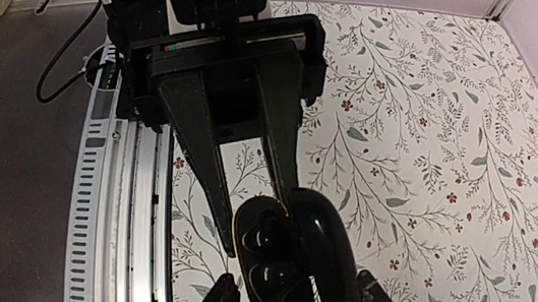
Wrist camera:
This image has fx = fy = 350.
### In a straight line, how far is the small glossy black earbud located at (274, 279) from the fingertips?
11 mm.

